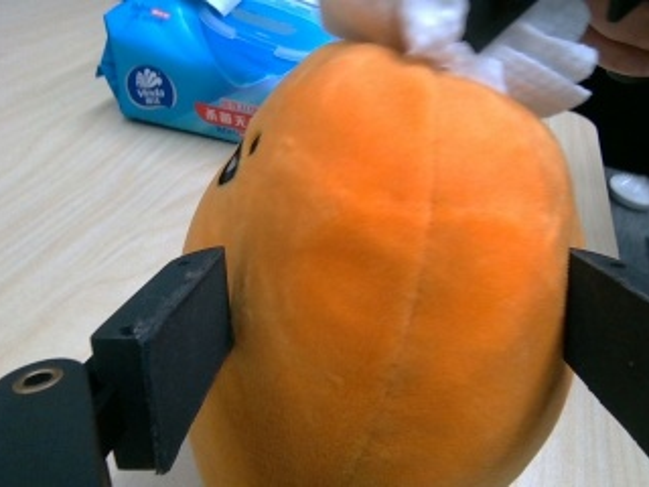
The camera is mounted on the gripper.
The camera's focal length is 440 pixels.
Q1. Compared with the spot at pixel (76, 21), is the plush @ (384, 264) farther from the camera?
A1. Nope

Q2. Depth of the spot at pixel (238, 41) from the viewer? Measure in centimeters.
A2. 27.5cm from the camera.

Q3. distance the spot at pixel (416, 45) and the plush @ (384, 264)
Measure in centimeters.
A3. My estimate is 5.5cm.

